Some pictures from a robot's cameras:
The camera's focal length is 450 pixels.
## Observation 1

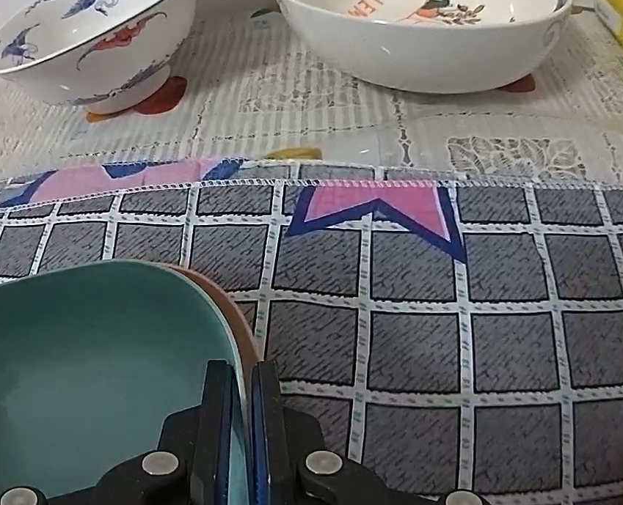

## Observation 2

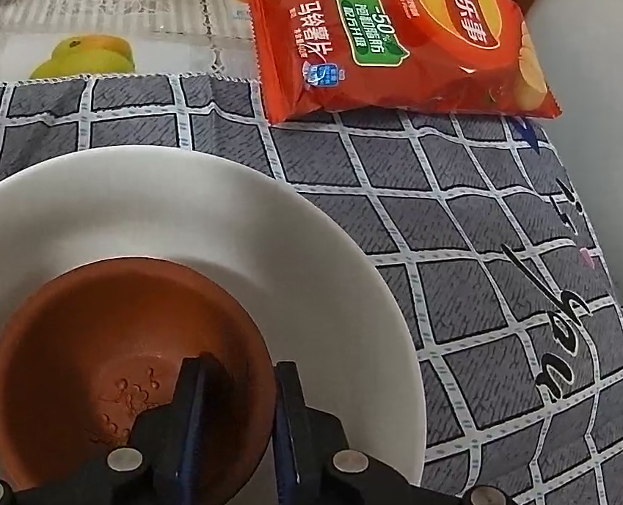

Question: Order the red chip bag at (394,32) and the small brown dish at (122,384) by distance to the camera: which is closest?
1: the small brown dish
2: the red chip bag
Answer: 1

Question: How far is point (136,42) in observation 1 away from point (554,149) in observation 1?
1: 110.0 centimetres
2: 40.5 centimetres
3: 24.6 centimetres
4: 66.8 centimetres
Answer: 3

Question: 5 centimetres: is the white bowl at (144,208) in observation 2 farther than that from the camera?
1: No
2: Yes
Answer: 2

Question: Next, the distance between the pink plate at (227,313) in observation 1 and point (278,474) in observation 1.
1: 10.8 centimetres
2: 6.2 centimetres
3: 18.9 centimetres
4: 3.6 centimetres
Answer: 2

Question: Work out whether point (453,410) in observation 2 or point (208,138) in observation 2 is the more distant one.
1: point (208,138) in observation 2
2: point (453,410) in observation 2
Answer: 1

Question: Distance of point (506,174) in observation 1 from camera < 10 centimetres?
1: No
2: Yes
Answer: 1

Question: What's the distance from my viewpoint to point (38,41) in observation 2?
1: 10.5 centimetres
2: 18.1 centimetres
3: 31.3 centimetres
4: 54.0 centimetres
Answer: 2

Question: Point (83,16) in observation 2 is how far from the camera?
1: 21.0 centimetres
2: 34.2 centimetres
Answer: 1

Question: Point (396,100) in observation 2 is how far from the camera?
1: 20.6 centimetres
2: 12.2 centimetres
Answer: 1

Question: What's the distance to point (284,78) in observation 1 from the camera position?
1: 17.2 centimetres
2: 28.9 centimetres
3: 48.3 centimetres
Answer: 2

